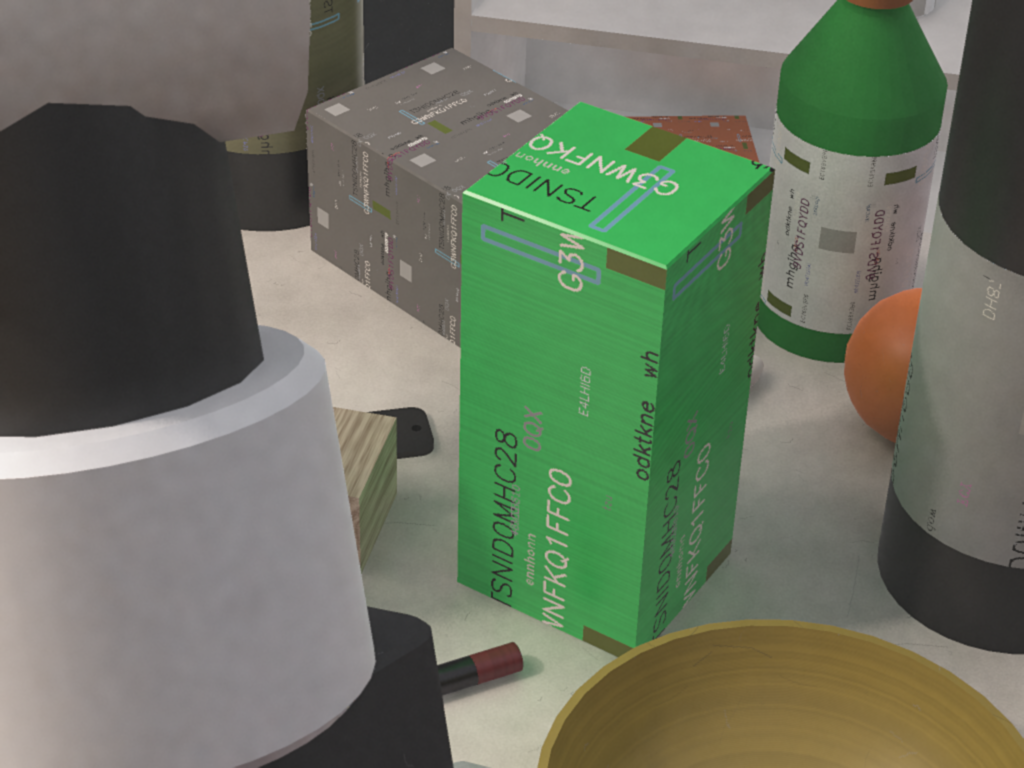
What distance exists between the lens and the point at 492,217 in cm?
67.2

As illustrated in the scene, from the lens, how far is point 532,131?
2.917 ft

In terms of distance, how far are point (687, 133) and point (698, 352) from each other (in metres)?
1.781

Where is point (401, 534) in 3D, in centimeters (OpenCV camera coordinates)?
(-4.1, 5.6, 79.5)

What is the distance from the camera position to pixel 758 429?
33.49 inches

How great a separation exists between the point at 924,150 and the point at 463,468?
23.5cm

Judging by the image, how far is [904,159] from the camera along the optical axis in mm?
832

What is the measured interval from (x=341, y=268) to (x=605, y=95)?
164.3cm

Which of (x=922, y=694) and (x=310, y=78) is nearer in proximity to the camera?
(x=922, y=694)

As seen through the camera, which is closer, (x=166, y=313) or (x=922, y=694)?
(x=166, y=313)

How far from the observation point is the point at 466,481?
74.3 cm

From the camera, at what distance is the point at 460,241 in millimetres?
856

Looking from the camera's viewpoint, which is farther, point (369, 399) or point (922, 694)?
point (369, 399)

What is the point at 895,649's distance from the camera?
687 millimetres

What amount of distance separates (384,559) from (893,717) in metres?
0.198

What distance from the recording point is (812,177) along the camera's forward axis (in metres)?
0.841

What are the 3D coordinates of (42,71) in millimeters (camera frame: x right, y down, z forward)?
(-66, -44, 303)
